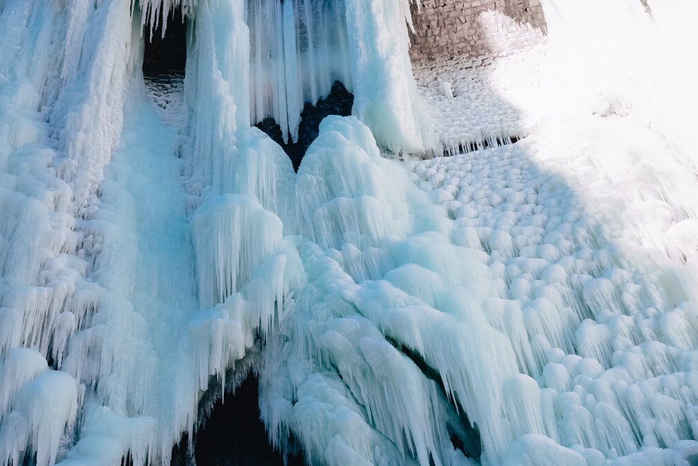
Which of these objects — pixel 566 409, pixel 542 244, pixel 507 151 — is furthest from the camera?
pixel 507 151

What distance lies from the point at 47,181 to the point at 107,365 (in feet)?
6.19

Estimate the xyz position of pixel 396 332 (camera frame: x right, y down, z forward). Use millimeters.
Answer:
(372, 827, 5460)

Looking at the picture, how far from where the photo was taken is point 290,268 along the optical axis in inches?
234

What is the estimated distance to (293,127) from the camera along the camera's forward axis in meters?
8.36

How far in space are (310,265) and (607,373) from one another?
2623mm

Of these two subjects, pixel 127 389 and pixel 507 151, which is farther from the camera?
pixel 507 151

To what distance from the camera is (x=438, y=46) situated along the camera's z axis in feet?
29.0

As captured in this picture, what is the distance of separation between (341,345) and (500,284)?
169cm

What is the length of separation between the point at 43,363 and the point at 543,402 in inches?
155

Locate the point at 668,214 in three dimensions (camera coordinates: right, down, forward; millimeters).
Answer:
(2782, -167, 6179)

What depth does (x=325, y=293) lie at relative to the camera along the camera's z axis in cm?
587

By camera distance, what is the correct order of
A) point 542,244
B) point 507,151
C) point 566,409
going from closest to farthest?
point 566,409 → point 542,244 → point 507,151

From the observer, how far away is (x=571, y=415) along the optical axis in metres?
5.14

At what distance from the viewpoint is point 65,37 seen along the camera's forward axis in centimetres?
679

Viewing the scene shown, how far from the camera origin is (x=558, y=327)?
584cm

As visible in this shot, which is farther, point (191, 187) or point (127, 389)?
point (191, 187)

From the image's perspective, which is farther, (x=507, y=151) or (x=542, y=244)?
(x=507, y=151)

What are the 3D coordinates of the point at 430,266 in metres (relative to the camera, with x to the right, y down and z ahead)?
(0.73, 0.31, 6.17)

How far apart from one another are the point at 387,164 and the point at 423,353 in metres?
2.58

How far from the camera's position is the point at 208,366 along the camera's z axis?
545cm

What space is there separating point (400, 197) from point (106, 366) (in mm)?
3528

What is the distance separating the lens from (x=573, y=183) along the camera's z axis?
6.82m
